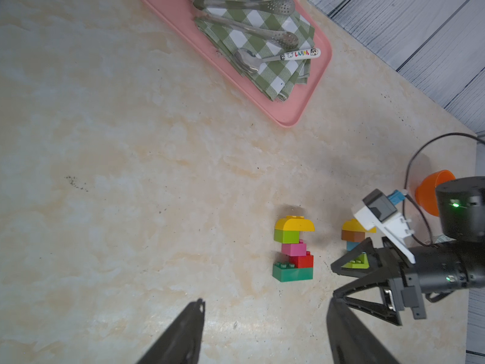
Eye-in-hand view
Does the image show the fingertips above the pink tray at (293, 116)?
no
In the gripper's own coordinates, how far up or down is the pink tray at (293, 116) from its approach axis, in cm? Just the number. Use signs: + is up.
3.5
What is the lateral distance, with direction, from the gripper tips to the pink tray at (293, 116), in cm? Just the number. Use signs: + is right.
6.1
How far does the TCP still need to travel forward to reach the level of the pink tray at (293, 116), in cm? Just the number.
33.4
